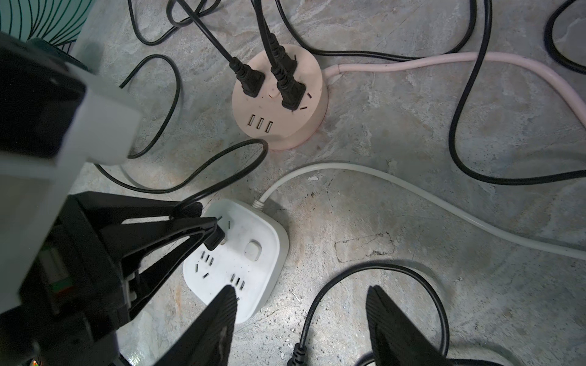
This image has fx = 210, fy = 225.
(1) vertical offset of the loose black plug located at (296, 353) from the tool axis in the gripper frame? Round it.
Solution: down: 12 centimetres
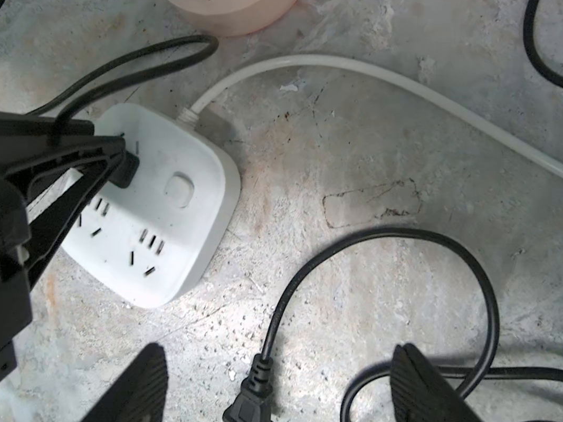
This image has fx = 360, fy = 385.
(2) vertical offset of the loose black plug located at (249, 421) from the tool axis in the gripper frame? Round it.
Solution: down: 12 centimetres
